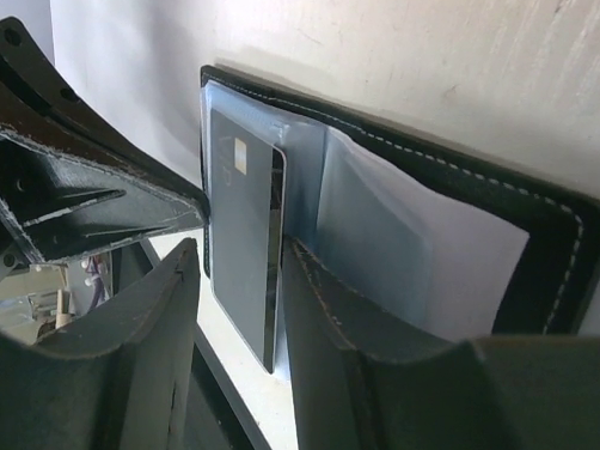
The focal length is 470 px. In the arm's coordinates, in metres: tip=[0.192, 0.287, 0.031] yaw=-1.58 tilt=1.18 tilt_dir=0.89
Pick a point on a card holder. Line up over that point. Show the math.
Card holder: at (569, 226)
Spot straight below the gripper: (260, 242)
Error right in the image ~ 0.082 m
Error up in the image ~ 0.028 m
Image right, in the arm's axes = (cos(yaw), sin(yaw)) = (cos(-1.58), sin(-1.58)) = (-0.009, -1.000)
Image up, in the arm's axes = (-sin(yaw), cos(yaw)) = (1.000, -0.009)
Move = error right * image right + error up * image up = 0.082 * (-0.009, -1.000) + 0.028 * (1.000, -0.009) = (0.027, -0.082) m
New position = tip + move = (0.192, 0.287) + (0.027, -0.082) = (0.219, 0.205) m
Distance to move = sqrt(0.027**2 + (-0.082)**2) = 0.086 m
Lined up before the move (within 0.02 m)? 0.086 >= 0.02, so no
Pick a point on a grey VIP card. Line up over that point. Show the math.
Grey VIP card: at (248, 168)
Spot straight below the gripper: (260, 242)
Error right in the image ~ -0.003 m
Error up in the image ~ 0.024 m
Image right, in the arm's axes = (cos(yaw), sin(yaw)) = (cos(-1.58), sin(-1.58)) = (-0.009, -1.000)
Image up, in the arm's axes = (-sin(yaw), cos(yaw)) = (1.000, -0.009)
Move = error right * image right + error up * image up = -0.003 * (-0.009, -1.000) + 0.024 * (1.000, -0.009) = (0.024, 0.003) m
New position = tip + move = (0.192, 0.287) + (0.024, 0.003) = (0.216, 0.290) m
Distance to move = sqrt(0.024**2 + 0.003**2) = 0.024 m
Lined up before the move (within 0.02 m)? 0.024 >= 0.02, so no
